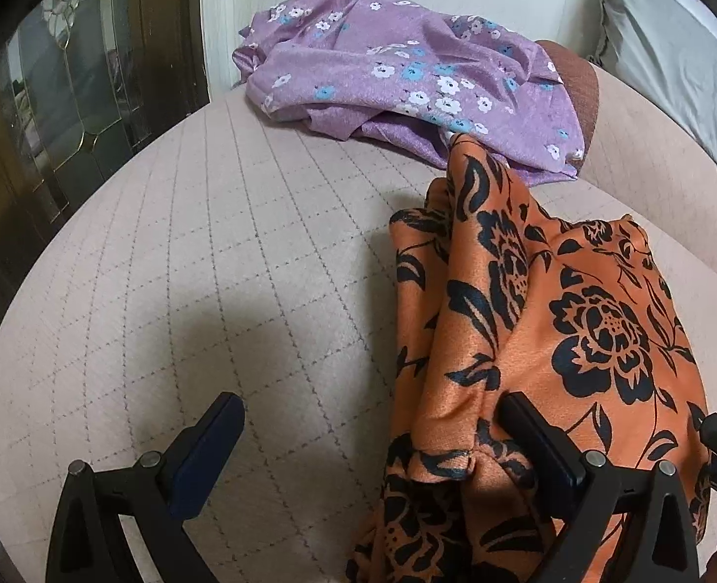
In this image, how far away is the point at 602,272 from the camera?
14.4 cm

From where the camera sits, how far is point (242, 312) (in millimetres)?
168

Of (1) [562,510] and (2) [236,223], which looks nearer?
(1) [562,510]

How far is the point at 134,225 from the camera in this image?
21.4 cm

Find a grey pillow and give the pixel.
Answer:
[675, 52]

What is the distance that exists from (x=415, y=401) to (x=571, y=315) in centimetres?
8.6

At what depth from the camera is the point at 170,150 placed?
300mm

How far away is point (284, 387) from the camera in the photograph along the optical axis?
0.143m

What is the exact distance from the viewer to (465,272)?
10.7 cm

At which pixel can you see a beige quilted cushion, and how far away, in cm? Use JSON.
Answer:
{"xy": [223, 264], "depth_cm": 19.0}

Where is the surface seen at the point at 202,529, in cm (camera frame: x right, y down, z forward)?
(-7.3, 10.6, 9.2)

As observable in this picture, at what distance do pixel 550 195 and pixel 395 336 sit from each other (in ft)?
0.931

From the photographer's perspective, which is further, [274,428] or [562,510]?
[274,428]

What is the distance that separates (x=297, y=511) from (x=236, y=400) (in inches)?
2.31

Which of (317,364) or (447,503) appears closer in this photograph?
(447,503)

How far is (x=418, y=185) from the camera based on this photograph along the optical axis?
26.1cm

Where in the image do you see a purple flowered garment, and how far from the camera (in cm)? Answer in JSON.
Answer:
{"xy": [411, 77], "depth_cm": 24.7}

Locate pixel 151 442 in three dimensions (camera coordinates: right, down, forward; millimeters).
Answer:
(-107, 75, 114)

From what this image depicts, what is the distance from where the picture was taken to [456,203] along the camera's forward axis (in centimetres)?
12.7

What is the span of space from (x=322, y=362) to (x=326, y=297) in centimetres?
4.2
